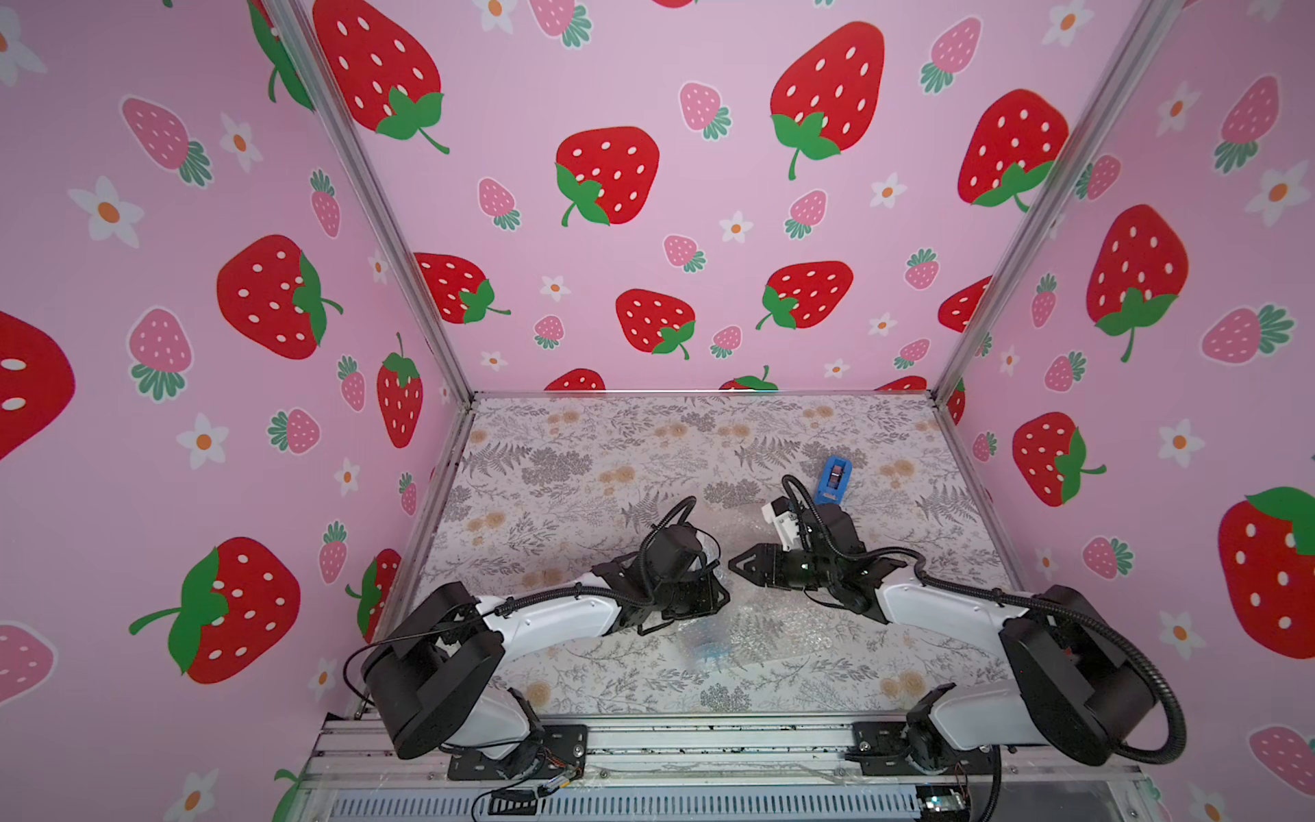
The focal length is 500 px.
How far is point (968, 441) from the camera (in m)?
1.188
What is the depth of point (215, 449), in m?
0.594
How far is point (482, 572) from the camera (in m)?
0.947
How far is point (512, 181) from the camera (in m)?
0.891
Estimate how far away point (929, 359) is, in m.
1.202
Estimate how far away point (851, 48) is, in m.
0.744
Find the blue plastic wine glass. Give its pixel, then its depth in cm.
(705, 645), 78.2 cm
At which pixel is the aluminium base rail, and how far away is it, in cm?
(636, 768), 74.5 cm
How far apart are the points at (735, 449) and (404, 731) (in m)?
0.831
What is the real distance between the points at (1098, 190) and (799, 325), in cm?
54.0
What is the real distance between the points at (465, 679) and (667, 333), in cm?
86.9
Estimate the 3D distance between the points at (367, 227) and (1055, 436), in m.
1.289
